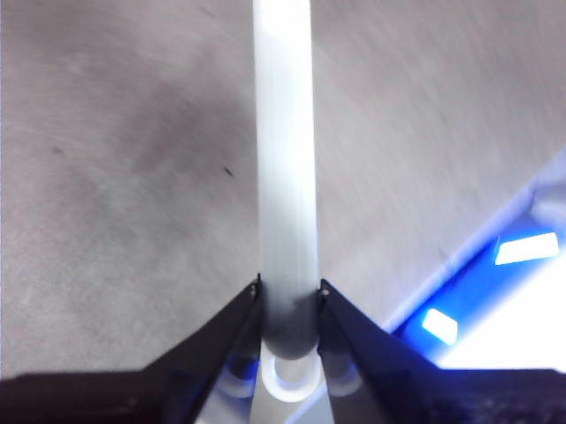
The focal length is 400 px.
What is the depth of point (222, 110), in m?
0.283
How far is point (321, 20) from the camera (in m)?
0.289
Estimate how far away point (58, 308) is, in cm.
27.4
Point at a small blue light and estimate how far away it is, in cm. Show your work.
Location: (439, 324)
Edges: (426, 315), (456, 336)
Size in pixels = sqrt((456 - 426)^2 + (336 - 315)^2) = 37 px
True size ≈ 2.3 cm
Distance = focal length * true size / size in pixels = 400 * 2.3 / 37 = 24.9 cm
